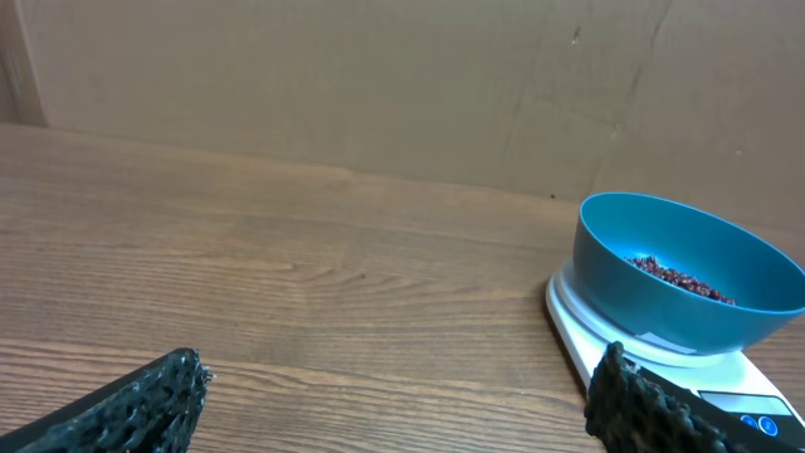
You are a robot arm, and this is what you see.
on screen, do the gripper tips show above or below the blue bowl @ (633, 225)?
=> below
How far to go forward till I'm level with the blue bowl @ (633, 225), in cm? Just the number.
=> 29.5
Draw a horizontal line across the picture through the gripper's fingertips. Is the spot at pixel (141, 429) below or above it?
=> below
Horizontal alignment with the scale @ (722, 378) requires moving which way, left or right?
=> right
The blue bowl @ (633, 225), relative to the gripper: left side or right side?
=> right
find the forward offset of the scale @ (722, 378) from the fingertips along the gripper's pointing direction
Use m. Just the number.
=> 0.159
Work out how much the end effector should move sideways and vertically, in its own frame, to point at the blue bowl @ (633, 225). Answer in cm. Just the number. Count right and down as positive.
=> 22.9, 10.5
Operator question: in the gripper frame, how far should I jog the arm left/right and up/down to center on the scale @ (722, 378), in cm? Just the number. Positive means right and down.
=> 24.7, 16.9
